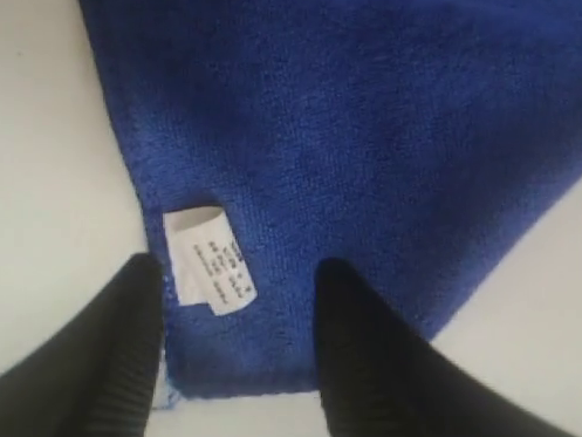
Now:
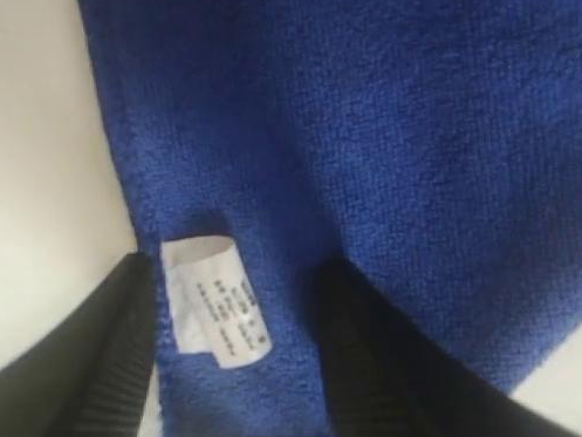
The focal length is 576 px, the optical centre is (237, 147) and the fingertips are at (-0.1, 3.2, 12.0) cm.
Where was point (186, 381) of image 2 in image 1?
[186, 329]
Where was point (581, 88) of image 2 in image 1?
[482, 78]
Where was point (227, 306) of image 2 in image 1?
[219, 263]
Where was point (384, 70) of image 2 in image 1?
[333, 71]
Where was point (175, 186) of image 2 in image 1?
[172, 169]
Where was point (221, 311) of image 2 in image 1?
[215, 267]
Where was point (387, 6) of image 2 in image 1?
[330, 21]
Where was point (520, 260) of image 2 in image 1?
[446, 216]
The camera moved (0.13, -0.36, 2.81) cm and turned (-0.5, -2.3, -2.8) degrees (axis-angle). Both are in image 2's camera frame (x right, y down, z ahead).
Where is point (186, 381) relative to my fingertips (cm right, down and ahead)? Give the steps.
Match in image 1: (186, 329)
Lens distortion: small
Without the rotation = (186, 329) rotated by (0.5, 2.3, 2.8) degrees = (201, 321)
Disparity in y = 321 - 381 = -60 px
Pixels from centre = 321 - 147 = 174 px
Depth = (focal length · move down - pixels from centre · move ahead) / disparity = (576 · (-0.36) - 174 · 2.81) / (-60) = (-207.36 - 488.94) / (-60) = -696.3 / (-60) = 11.6 cm
Right of the camera = (x - centre x) · depth / focal length = (186 - 237) · 11.6 / 576 = -1.0 cm
Down from the camera = (y - centre y) · depth / focal length = (381 - 147) · 11.6 / 576 = 4.7 cm
From the fingertips = (right, down, depth) - fingertips = (-1.0, 4.7, 11.6) - (-0.1, 3.2, 12.0) = (-0.9, 1.5, -0.4) cm
If I closed now, would that point be between the fingertips? maybe
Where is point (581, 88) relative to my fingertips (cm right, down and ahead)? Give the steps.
Match in image 1: (482, 78)
Lens distortion: small
Without the rotation = (482, 78) rotated by (0.5, 2.3, 2.8) degrees = (513, 84)
Disparity in x = 513 - 581 = -68 px
Pixels from centre = 513 - 237 = 276 px
Depth = (focal length · move right - pixels from centre · move ahead) / disparity = (576 · 0.13 - 276 · 2.81) / (-68) = (74.88 - 775.56) / (-68) = -700.68 / (-68) = 10.3 cm
Right of the camera = (x - centre x) · depth / focal length = (581 - 237) · 10.3 / 576 = 6.2 cm
Down from the camera = (y - centre y) · depth / focal length = (88 - 147) · 10.3 / 576 = -1.1 cm
From the fingertips = (right, down, depth) - fingertips = (6.2, -1.1, 10.3) - (-0.1, 3.2, 12.0) = (6.3, -4.3, -1.7) cm
If I closed now, would that point be between the fingertips? no
